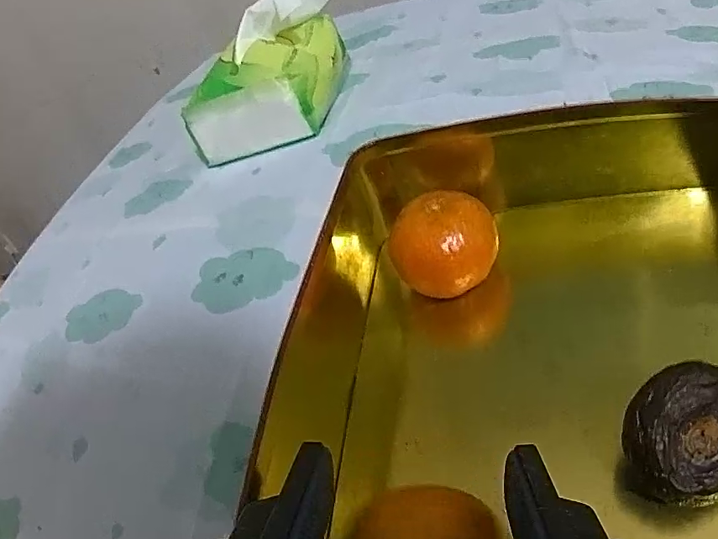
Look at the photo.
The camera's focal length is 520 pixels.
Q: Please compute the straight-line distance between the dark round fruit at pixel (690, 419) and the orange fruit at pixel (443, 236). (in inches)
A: approximately 4.2 in
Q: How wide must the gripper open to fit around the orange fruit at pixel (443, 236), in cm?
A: approximately 4.1 cm
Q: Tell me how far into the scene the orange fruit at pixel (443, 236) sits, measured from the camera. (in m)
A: approximately 0.185 m
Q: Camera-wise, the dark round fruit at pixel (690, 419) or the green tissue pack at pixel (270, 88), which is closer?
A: the dark round fruit
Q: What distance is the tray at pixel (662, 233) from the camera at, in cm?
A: approximately 19.2 cm
